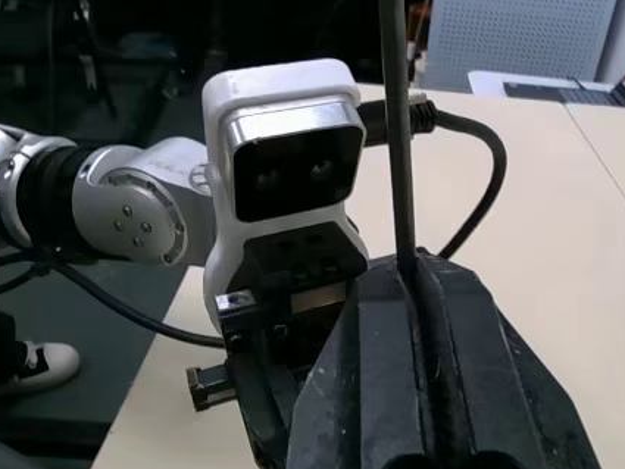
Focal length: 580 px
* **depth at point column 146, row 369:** 0.35 m
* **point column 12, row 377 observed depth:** 1.18 m
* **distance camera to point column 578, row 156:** 0.60 m
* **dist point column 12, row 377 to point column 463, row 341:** 1.30 m
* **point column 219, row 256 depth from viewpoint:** 0.21 m
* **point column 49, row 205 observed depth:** 0.29 m
